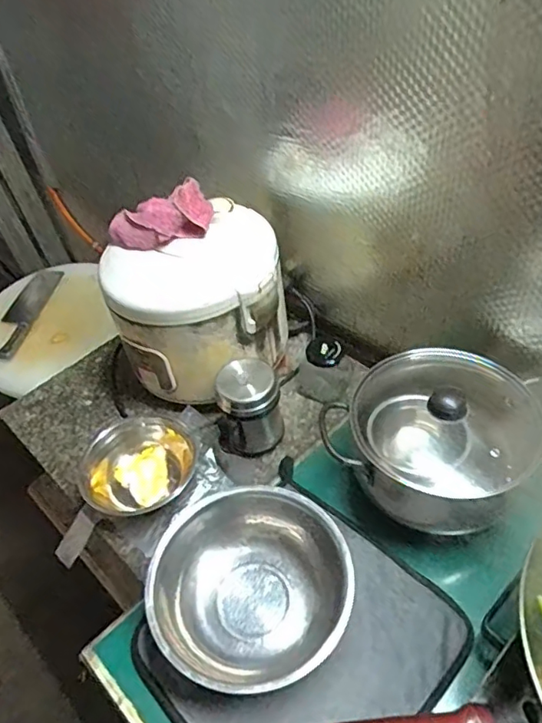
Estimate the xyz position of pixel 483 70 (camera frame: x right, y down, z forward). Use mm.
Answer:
(208, -285, 552)

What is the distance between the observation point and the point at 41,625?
1.486 metres

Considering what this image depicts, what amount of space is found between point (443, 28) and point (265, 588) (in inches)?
24.90

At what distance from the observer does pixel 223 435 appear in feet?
2.696

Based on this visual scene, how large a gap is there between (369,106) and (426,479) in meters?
0.462

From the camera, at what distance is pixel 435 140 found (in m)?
0.634

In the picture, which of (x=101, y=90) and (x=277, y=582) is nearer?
(x=277, y=582)

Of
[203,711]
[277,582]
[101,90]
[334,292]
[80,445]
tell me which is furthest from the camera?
[101,90]

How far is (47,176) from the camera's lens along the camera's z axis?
4.812 ft

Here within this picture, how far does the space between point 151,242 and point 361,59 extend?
342 millimetres

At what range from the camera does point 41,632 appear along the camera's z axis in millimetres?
1475

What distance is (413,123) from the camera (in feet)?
2.110

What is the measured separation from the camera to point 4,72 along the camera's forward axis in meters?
1.379

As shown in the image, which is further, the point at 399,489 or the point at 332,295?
the point at 332,295

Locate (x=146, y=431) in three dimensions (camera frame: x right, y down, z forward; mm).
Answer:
(-183, 103, 830)

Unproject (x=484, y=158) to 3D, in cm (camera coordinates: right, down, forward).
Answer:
(22.7, -21.6, 60.3)

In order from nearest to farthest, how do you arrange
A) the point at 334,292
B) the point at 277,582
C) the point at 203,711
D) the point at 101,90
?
1. the point at 203,711
2. the point at 277,582
3. the point at 334,292
4. the point at 101,90

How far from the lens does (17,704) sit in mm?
1383

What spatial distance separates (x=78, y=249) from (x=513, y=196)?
148.5cm

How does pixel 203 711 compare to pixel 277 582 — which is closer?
pixel 203 711

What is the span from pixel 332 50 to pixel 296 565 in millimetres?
620

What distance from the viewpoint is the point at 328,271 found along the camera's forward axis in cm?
94.0

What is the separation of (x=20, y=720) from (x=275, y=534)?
1.130m
